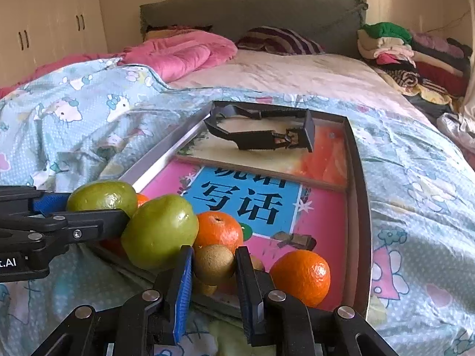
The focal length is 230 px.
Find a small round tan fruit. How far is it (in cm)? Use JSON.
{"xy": [213, 266], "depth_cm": 10.8}
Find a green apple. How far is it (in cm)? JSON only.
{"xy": [164, 224], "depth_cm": 12.1}
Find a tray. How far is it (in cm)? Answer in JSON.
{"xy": [326, 212], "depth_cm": 19.1}
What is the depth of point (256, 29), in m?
1.297
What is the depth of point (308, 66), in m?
0.852
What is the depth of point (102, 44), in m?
2.144
